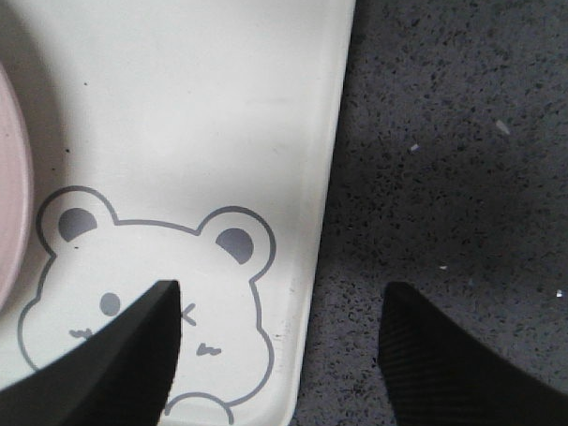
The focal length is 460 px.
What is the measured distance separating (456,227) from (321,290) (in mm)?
64

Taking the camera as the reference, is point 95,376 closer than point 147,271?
Yes

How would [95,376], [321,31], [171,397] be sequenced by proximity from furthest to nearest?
1. [171,397]
2. [321,31]
3. [95,376]

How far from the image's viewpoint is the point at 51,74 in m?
0.192

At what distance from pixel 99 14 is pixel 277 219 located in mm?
111

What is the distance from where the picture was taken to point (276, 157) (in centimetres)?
19.3

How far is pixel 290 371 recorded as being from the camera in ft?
0.670

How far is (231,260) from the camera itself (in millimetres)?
199

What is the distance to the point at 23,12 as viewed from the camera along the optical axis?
18.9cm

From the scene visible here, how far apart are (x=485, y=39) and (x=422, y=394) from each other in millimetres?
151

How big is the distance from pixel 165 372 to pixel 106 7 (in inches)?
6.01

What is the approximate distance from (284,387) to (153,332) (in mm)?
127

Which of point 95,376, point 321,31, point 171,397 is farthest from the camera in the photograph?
point 171,397

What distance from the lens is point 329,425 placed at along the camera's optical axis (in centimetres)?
21.0

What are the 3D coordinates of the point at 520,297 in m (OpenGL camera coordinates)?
(0.100, -0.036, -0.199)

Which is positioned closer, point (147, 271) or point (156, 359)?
point (156, 359)

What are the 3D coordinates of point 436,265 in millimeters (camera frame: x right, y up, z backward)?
(65, -23, -200)

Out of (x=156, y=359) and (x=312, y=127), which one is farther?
(x=312, y=127)

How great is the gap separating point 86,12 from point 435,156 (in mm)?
155

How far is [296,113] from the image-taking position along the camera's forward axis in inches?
7.48

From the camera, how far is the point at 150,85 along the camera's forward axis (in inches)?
7.51

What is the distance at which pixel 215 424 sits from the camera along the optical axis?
20.9 cm

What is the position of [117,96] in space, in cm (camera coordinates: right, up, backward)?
(-6.9, 4.8, -19.2)
